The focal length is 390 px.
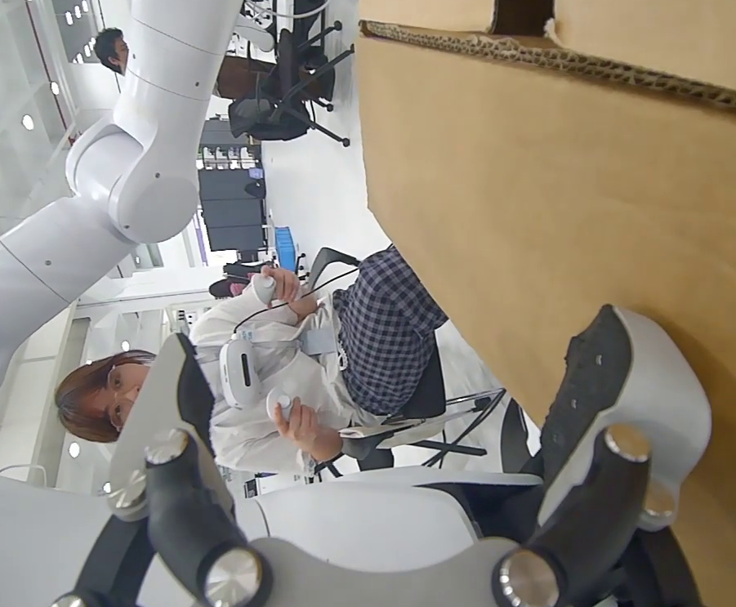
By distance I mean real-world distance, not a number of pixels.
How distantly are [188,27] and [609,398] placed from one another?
443 mm

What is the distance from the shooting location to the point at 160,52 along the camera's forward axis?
367 mm

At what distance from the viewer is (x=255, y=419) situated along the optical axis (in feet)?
3.096

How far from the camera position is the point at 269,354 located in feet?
3.326

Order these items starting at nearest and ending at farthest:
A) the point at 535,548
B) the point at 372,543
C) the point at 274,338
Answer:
the point at 535,548 → the point at 372,543 → the point at 274,338

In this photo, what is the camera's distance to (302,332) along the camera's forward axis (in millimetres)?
1052

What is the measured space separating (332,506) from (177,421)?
10.45 inches

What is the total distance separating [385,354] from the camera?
0.825 meters

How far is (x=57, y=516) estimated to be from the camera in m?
0.273

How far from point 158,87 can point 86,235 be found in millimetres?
168

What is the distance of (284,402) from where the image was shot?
0.945 metres

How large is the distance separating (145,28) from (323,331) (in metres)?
0.740

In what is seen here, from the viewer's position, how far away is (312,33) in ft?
8.258

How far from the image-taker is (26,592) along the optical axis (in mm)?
228

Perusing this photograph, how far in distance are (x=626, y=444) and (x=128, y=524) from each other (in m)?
0.097

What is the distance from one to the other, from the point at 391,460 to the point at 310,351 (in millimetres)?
423

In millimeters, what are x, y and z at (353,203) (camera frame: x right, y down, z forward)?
(-113, -667, 2656)

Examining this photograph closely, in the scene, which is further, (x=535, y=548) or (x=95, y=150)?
(x=95, y=150)

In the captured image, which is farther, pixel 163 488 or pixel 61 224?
pixel 61 224

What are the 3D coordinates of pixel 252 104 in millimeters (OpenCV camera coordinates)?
(-702, -1183, 2376)

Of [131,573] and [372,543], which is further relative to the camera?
[372,543]

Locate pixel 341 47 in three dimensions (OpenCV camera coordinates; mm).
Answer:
(-174, -1541, 2354)

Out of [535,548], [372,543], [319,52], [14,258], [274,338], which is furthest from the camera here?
[319,52]
